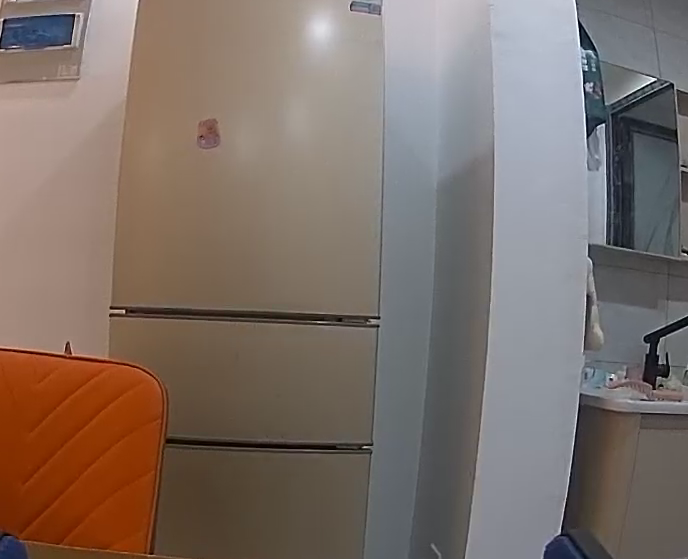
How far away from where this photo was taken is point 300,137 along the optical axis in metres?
1.18

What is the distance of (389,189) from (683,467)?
1.08 metres

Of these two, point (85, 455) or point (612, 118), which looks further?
point (612, 118)

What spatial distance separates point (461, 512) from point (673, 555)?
2.051ft

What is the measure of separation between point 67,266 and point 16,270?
0.16 m

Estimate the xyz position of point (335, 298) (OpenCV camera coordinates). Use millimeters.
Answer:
(-16, 36, 1169)

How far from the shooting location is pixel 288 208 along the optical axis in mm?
1169

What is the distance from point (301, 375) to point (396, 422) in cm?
62.0

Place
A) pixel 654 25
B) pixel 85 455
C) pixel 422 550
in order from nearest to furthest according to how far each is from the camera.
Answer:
pixel 85 455 → pixel 422 550 → pixel 654 25

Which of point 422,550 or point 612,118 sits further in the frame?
point 612,118

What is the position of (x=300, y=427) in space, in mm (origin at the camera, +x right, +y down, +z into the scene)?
(-81, 281, 1144)

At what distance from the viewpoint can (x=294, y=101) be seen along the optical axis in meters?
1.19

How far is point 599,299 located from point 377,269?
93.7cm

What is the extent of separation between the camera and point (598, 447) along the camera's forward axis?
1.36 m

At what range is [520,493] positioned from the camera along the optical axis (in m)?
1.26

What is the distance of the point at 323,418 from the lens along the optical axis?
1151 millimetres

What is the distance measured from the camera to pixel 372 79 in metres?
1.21

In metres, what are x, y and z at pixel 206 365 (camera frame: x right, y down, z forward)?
(-0.258, 0.160, 1.129)

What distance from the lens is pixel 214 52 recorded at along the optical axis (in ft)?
3.84

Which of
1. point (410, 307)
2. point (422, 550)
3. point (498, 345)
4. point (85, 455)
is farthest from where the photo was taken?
point (410, 307)

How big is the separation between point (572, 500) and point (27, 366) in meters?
1.30

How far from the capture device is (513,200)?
51.46 inches
